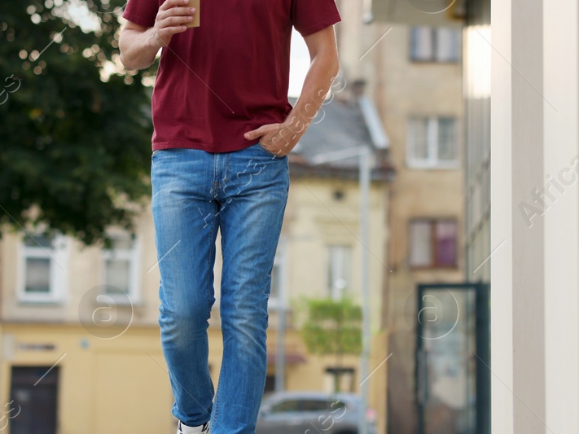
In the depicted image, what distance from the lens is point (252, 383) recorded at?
4.49 m

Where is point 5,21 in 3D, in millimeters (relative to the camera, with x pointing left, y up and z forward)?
(3558, 2444, 16657)

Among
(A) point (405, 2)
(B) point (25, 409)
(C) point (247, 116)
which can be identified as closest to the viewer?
(C) point (247, 116)

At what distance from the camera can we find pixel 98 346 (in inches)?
1582

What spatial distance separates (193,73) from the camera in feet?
15.0

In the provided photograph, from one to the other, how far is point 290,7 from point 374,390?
124ft

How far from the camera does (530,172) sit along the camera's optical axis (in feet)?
15.3

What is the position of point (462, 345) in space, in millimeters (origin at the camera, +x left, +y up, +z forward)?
(-2185, -1617, 17061)

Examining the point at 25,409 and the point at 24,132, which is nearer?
the point at 24,132

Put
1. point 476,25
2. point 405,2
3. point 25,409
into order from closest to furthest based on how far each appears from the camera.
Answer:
point 476,25 < point 405,2 < point 25,409

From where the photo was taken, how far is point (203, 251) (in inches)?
179

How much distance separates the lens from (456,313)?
17306 mm

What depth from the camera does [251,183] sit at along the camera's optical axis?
450 centimetres

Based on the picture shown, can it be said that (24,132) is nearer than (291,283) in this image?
Yes

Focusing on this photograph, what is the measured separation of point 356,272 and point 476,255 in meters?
25.7

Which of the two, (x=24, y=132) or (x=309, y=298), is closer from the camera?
(x=24, y=132)

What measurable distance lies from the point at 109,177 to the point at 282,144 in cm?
1215

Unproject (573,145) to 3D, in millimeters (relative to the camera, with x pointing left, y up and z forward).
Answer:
(-794, 201, 3757)

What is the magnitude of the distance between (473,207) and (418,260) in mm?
25017

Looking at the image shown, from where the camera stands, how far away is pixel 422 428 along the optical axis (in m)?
17.8

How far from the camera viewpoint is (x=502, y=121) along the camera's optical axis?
187 inches

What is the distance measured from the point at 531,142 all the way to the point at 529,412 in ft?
3.00

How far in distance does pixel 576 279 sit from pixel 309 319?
3637 centimetres
